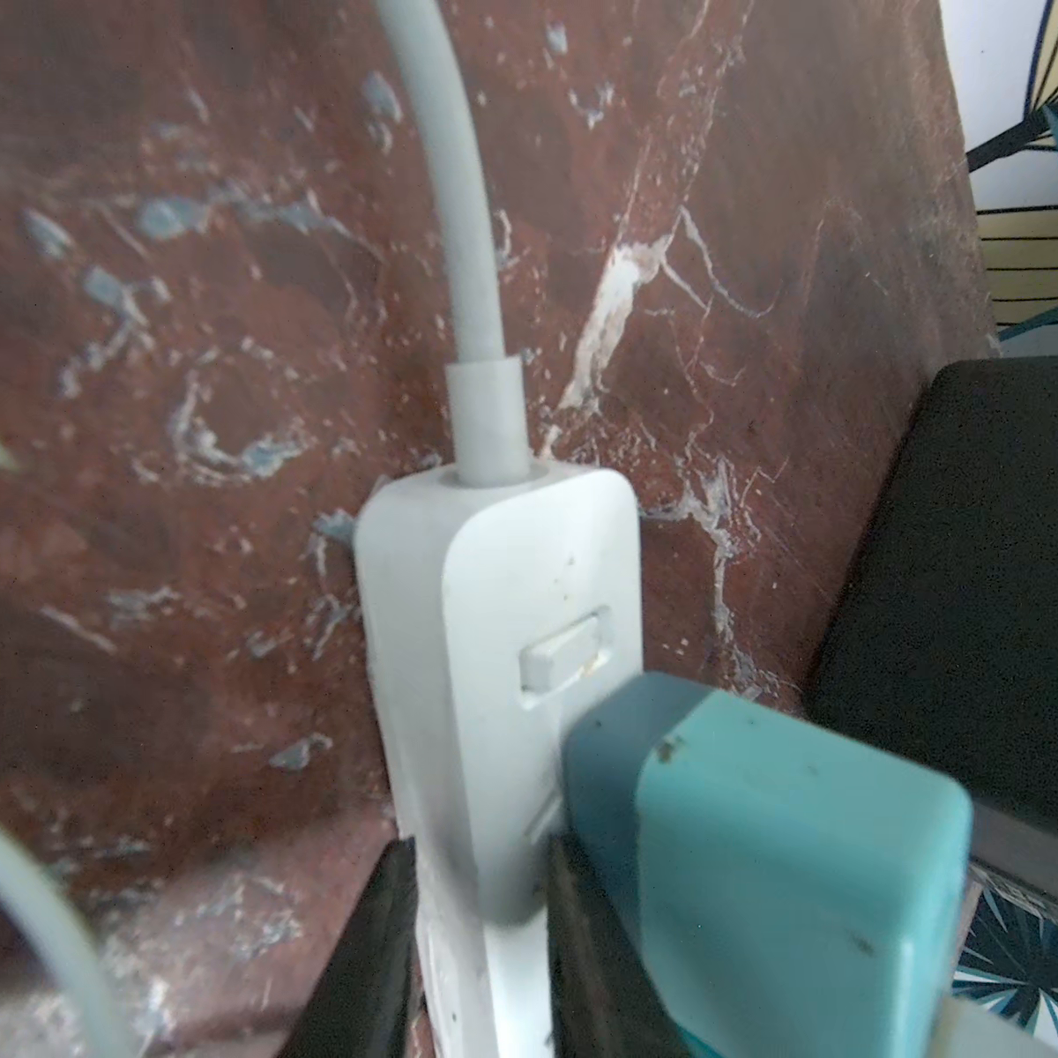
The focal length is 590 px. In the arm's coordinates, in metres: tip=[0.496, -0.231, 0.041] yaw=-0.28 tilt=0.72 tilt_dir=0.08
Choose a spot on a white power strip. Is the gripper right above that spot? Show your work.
White power strip: pixel (483, 640)
Where the gripper would land: (477, 862)
Error right in the image ≈ -0.004 m
Error up in the image ≈ 0.039 m
Image right, in the arm's axes = (cos(yaw), sin(yaw)) = (cos(-0.28), sin(-0.28)) = (0.961, -0.276)
Image up, in the arm's axes = (-sin(yaw), cos(yaw)) = (0.276, 0.961)
Move = error right × image right + error up × image up = -0.004 × (0.961, -0.276) + 0.039 × (0.276, 0.961) = (0.007, 0.039) m
New position = tip + move = (0.496, -0.231) + (0.007, 0.039) = (0.503, -0.192) m
Distance to move = √(0.007² + 0.039²) = 0.040 m
Lined up (within 0.02 m)? 0.040 ≥ 0.02, so no
